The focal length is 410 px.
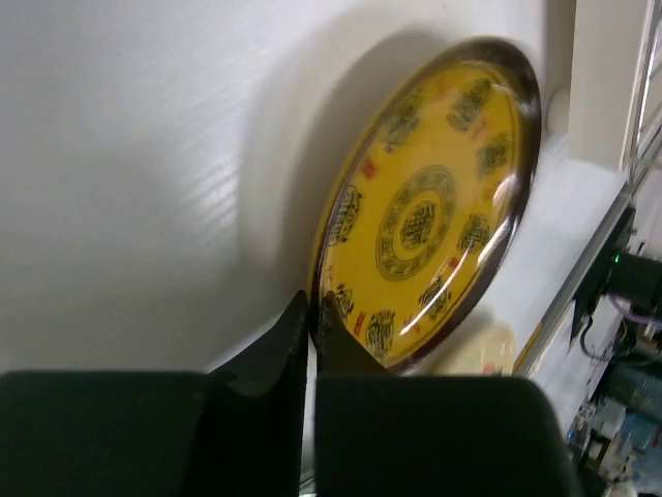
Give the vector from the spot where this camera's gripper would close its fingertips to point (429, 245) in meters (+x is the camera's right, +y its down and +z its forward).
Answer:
(0.054, -0.020, 0.048)

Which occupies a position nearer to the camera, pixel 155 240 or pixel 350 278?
pixel 155 240

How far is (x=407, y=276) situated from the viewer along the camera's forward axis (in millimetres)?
194

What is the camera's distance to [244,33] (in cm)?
10.8

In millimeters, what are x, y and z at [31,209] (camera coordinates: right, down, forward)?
(-65, -9, 87)

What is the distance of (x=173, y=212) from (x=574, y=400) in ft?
2.786

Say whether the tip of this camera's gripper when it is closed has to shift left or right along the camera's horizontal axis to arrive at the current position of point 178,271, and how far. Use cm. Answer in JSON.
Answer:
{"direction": "left", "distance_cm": 3.7}

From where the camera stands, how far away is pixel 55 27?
0.081 meters

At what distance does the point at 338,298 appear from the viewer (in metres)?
0.162

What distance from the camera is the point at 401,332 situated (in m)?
0.205

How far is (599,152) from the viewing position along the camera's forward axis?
0.248m

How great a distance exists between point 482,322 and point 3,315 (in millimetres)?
276

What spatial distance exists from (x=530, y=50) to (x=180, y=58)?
20.5 centimetres

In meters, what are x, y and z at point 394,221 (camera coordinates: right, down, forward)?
(0.027, -0.013, 0.173)

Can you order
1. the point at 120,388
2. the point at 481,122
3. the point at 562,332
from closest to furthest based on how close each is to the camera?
the point at 120,388
the point at 481,122
the point at 562,332

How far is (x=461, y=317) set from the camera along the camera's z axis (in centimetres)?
22.8

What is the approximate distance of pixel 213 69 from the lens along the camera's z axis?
0.105m

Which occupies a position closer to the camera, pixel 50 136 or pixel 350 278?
pixel 50 136

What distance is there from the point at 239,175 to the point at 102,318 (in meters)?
0.053

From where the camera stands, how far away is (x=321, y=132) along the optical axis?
13.7 centimetres

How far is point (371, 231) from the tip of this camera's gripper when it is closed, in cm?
3.7

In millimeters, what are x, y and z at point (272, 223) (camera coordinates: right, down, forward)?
(-19, -10, 134)

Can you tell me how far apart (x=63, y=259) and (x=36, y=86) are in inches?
1.47

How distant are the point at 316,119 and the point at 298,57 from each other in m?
0.020

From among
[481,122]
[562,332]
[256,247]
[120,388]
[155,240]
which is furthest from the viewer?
[562,332]

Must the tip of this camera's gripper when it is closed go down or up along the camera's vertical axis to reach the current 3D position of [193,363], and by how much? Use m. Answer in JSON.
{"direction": "down", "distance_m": 0.019}

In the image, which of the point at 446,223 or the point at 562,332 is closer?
the point at 446,223
